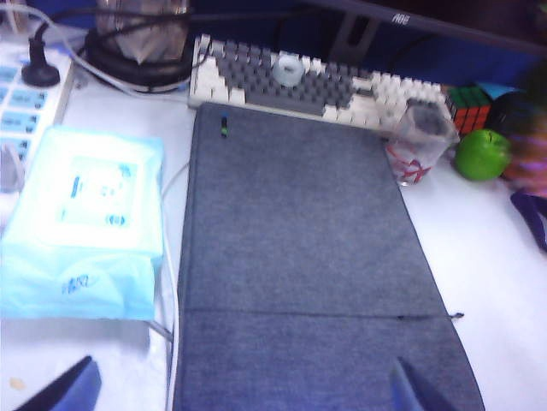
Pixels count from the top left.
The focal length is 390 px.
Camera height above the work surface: 33.6 cm
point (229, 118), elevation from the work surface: 2.3 cm
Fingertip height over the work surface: 24.1 cm
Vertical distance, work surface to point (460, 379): 2.7 cm
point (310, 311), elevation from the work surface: 2.3 cm
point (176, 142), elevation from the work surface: 0.0 cm
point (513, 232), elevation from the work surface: 0.0 cm
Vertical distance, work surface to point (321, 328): 2.3 cm
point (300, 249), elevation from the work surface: 2.2 cm
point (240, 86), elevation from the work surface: 3.4 cm
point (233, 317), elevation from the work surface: 2.4 cm
